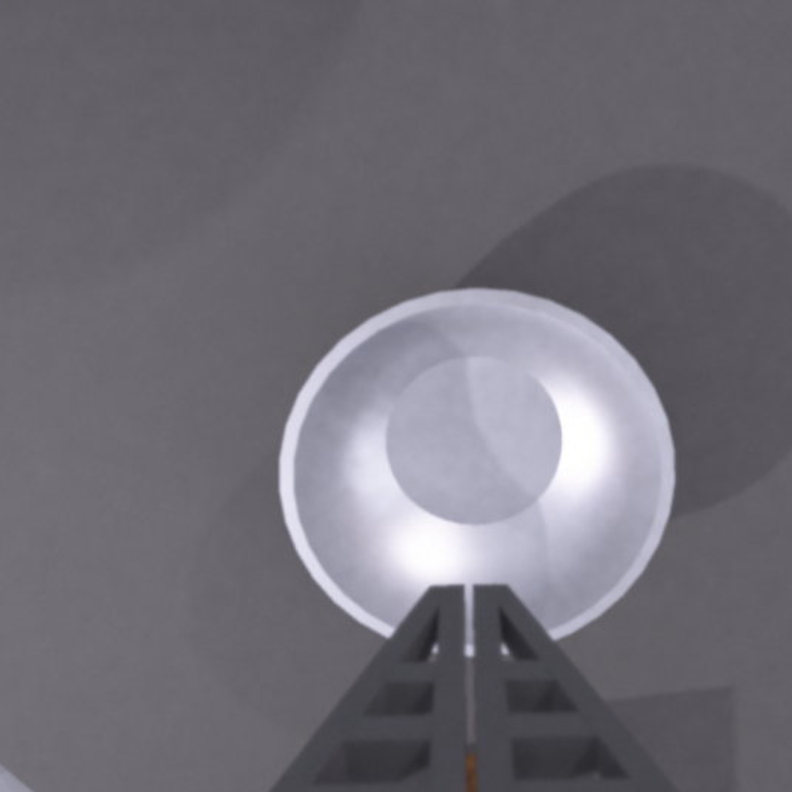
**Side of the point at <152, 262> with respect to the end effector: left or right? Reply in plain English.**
With respect to the fingers, the point at <152, 262> is located on the left.

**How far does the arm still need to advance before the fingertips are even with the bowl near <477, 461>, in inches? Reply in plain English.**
The gripper's remaining advance to be level with the bowl near <477, 461> is 3.8 inches.

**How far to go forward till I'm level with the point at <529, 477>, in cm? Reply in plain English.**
Moving straight along its axis, the tool tip reaches the level of the point at <529, 477> after 9.6 centimetres.

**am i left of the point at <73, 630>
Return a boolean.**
False

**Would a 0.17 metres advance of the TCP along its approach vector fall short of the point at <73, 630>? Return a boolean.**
False

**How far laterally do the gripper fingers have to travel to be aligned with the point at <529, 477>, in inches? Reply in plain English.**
The lateral offset of the point at <529, 477> from the gripper fingertips is 0.7 inches right.

